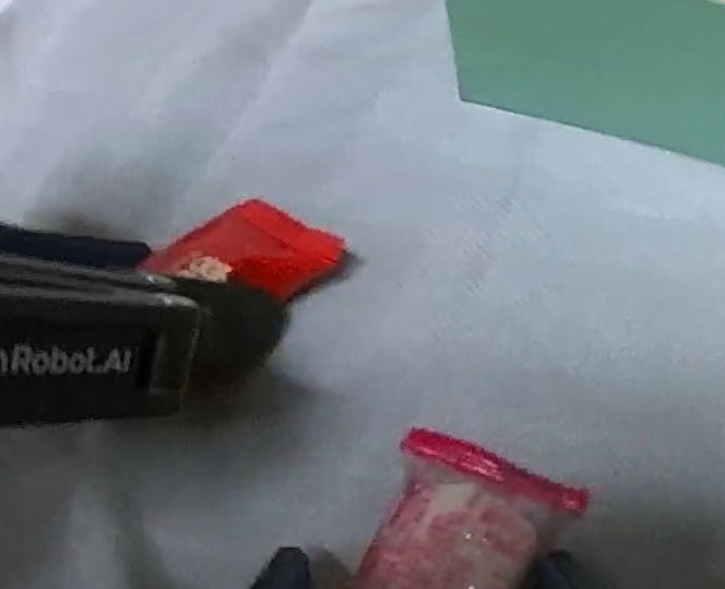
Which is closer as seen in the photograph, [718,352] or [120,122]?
[718,352]

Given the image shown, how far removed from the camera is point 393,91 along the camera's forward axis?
258 mm

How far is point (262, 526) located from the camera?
0.181 metres

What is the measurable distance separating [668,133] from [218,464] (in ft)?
0.503

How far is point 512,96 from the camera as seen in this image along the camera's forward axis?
239 millimetres

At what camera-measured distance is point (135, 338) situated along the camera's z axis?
0.407 feet

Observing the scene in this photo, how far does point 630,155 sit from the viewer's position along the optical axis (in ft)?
0.740

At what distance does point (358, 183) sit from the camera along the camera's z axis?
23.8cm

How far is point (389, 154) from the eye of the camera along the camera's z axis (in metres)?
0.242

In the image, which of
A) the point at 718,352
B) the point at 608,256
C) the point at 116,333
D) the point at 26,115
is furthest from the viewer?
the point at 26,115

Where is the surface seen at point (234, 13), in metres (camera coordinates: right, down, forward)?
(-0.050, -0.107, 0.295)

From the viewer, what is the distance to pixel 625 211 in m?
0.215

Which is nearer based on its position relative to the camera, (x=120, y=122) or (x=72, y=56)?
(x=120, y=122)

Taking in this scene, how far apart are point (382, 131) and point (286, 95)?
0.040 meters

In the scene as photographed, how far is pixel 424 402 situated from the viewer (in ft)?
0.632

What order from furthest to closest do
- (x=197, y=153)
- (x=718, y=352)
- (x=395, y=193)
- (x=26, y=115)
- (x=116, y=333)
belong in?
(x=26, y=115)
(x=197, y=153)
(x=395, y=193)
(x=718, y=352)
(x=116, y=333)

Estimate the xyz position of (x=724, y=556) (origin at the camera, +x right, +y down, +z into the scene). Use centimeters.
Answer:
(7.8, 5.6, 15.7)

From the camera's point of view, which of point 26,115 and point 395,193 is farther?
point 26,115

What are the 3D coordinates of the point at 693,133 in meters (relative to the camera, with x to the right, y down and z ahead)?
(0.093, -0.047, 0.214)

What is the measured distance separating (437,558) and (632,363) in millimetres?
71

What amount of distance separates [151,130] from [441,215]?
10.7 centimetres

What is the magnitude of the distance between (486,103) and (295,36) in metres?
0.081

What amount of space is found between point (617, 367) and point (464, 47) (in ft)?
0.349
